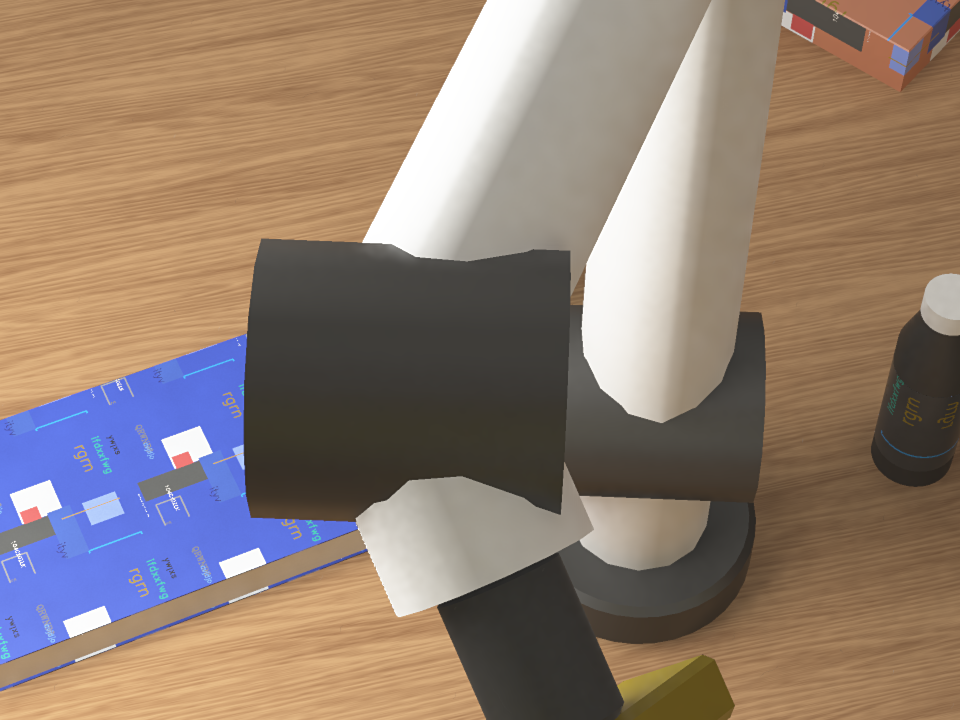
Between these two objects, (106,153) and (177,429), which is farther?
(106,153)

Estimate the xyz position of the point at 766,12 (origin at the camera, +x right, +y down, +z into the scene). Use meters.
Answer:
(0.116, -0.141, 1.010)

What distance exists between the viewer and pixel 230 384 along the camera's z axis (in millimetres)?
1371

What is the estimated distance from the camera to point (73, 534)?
4.302 feet

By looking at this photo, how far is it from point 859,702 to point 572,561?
0.17m

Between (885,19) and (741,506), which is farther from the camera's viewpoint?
(885,19)

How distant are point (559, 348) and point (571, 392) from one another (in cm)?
39.0

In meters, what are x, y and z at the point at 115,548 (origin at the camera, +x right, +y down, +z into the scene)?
(-0.191, 0.099, 1.306)

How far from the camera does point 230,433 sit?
1.35 metres

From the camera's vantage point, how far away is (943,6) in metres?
1.54

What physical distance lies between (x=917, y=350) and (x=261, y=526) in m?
0.35

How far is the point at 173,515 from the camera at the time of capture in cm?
131.9

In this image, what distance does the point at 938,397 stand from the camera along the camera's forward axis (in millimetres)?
1301

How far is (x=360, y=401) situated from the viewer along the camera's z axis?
2.621 ft

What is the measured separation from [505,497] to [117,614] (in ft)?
1.70

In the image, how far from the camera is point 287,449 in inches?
31.64

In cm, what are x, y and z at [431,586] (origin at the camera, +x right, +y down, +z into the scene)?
(-1.6, 7.4, 81.5)

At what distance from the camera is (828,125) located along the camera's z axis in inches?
60.07

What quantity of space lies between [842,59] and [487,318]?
31.72 inches

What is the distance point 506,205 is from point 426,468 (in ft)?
0.31
